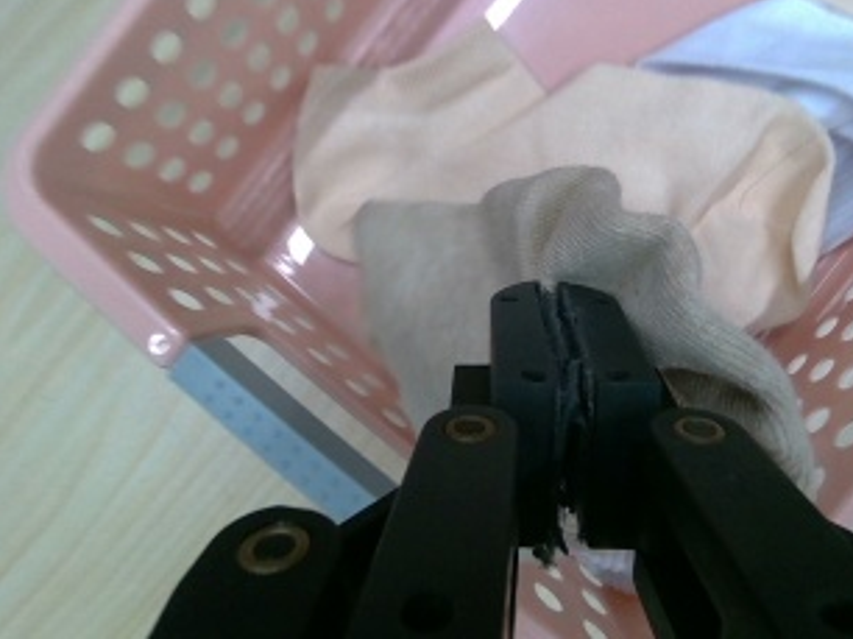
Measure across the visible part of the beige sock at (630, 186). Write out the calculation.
True span ≈ 17.6 cm
Edges: (298, 129), (823, 220)
Span in the image = √((823 − 298)² + (220 − 129)²) = 533 px
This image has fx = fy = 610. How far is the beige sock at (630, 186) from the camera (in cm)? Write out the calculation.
Depth = focal length × true span / span in the image = 610 × 17.6 / 533 = 20.1 cm
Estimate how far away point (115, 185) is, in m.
0.17
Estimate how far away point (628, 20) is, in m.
0.22
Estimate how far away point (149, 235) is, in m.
0.17
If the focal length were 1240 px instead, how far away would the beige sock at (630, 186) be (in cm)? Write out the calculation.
Depth = focal length × true span / span in the image = 1240 × 17.6 / 533 = 40.9 cm
